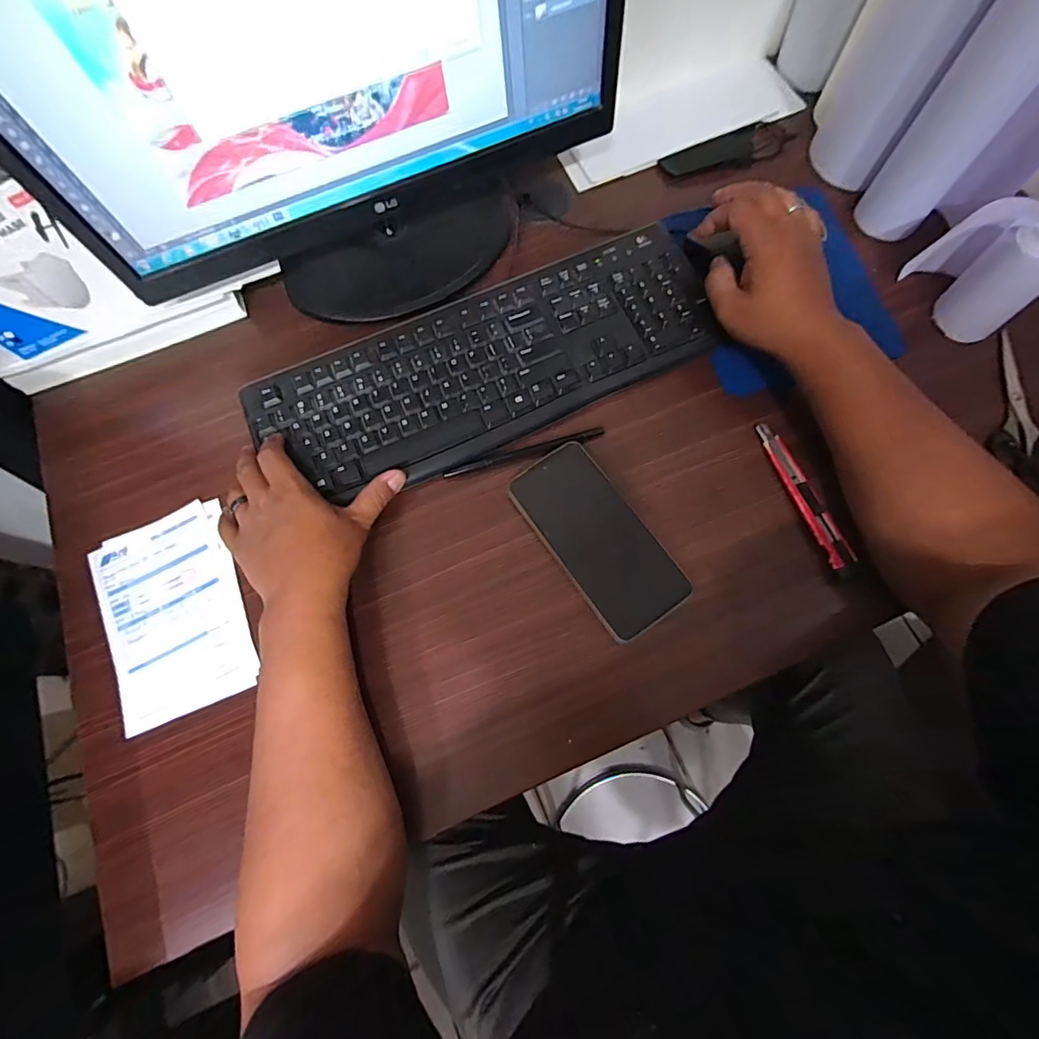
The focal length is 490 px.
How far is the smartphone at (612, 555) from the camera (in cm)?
40.5
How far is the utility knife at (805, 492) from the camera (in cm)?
41.1
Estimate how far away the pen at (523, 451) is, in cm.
42.8
